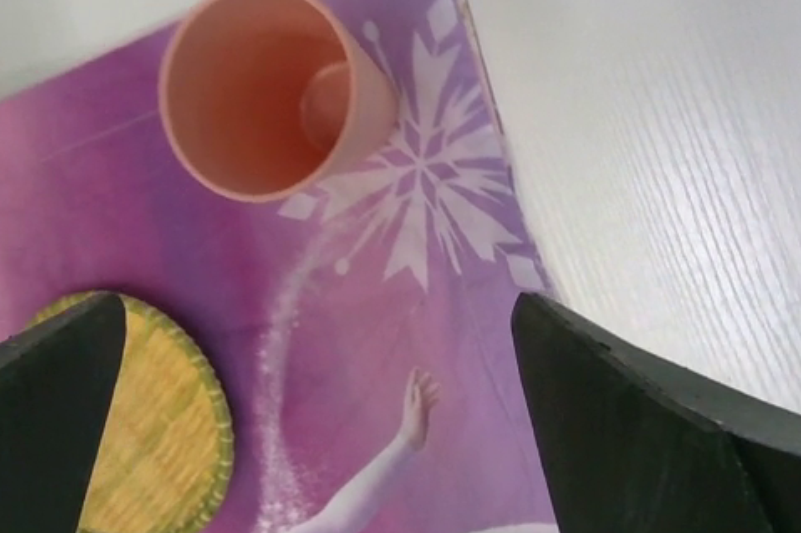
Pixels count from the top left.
**Question:** Should the woven plate at pixel (x=163, y=465) go left or right if it is to be horizontally centred in this photo?
a. right
b. left
**Answer:** a

**Question:** With the purple placemat at pixel (x=390, y=269) as the reference, is the woven plate at pixel (x=163, y=465) to its left or right in the image?
a. right
b. left
**Answer:** b

**Question:** For horizontal alignment with the stationary gripper, must the salmon-pink cup be moved to the left?
a. No
b. Yes
**Answer:** a

**Question:** Image-space vertical direction needed to move the purple placemat at pixel (x=390, y=269) onto the salmon-pink cup: up or down?
a. down
b. up
**Answer:** b

